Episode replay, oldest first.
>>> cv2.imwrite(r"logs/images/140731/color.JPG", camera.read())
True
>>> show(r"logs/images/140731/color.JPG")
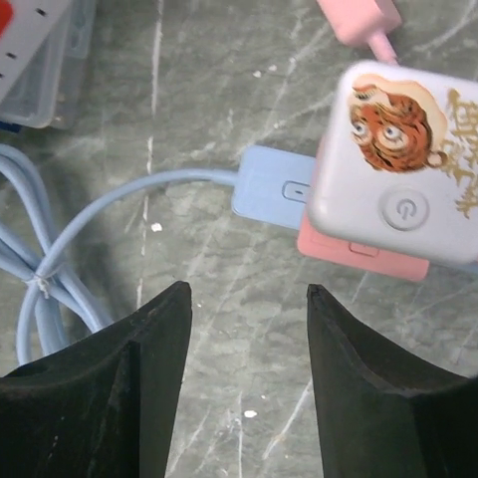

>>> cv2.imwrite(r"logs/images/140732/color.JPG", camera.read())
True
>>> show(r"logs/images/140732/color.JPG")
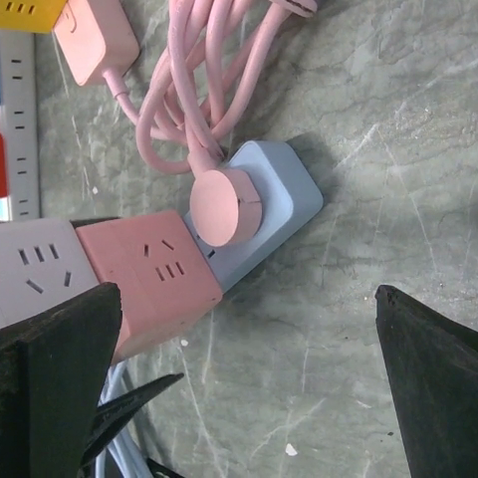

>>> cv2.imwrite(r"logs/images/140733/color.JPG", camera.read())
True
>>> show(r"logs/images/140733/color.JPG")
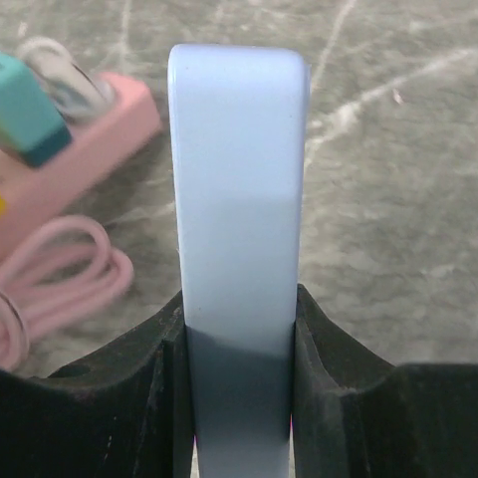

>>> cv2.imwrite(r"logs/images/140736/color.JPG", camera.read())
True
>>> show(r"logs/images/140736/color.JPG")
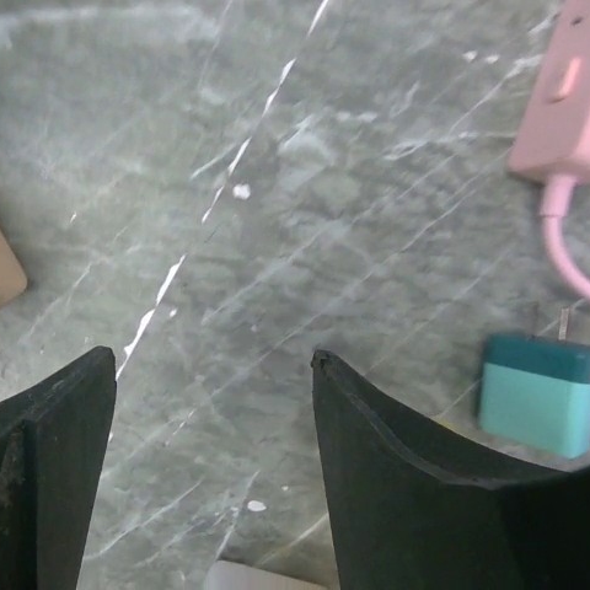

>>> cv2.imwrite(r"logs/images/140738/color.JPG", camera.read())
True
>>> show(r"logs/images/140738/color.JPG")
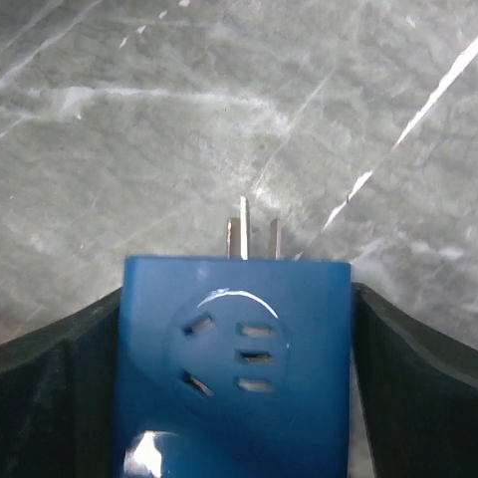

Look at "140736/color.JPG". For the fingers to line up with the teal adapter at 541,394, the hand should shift 13.4 cm to the right.
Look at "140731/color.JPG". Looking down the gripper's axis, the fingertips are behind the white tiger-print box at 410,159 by 2.1 cm.
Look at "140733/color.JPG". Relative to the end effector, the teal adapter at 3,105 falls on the left.
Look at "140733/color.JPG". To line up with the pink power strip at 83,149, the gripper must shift left.
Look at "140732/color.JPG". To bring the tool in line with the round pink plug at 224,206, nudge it left.
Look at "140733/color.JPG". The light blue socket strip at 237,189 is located 6.4 cm from the end effector's fingertips.
